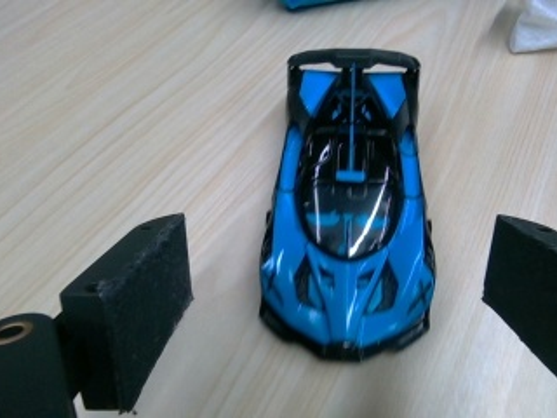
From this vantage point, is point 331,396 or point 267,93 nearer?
point 331,396

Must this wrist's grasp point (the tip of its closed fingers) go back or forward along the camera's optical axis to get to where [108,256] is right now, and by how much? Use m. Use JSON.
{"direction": "back", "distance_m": 0.035}

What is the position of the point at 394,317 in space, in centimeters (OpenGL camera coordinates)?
(4.2, -4.0, -13.5)

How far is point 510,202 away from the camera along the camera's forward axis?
6.87 inches

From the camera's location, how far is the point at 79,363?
0.07m

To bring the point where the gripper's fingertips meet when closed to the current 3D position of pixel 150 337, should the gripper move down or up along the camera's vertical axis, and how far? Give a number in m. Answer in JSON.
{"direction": "down", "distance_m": 0.018}

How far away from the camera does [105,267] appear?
0.07 meters

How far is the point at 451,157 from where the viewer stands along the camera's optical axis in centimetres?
19.3

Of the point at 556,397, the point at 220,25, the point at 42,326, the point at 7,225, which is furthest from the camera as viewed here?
the point at 220,25

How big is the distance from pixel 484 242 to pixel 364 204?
0.06 meters

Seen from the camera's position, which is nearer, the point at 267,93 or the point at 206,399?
the point at 206,399

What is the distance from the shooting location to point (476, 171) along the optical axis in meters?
0.19

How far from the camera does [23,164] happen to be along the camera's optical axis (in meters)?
0.22

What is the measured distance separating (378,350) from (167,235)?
0.09 m

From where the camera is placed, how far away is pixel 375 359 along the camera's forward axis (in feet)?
0.47

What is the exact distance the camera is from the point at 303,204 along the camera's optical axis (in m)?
0.15

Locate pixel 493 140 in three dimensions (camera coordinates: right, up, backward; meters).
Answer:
(0.117, 0.037, -0.197)

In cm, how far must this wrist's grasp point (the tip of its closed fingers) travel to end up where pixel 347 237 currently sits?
3.6

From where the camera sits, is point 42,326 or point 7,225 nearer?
point 42,326

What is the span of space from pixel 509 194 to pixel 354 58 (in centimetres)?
10.3

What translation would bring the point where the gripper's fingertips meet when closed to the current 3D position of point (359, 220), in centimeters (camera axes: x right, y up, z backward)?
(1.5, 0.3, -3.7)

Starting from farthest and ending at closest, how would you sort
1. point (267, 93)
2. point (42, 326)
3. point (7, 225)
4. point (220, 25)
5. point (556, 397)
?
point (220, 25) → point (267, 93) → point (7, 225) → point (556, 397) → point (42, 326)

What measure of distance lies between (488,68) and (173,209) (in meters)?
0.21

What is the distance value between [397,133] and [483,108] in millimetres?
79

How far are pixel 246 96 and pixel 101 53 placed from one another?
118mm

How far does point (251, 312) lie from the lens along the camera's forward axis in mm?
159

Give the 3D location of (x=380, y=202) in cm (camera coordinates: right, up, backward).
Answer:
(4.2, 0.2, -15.2)
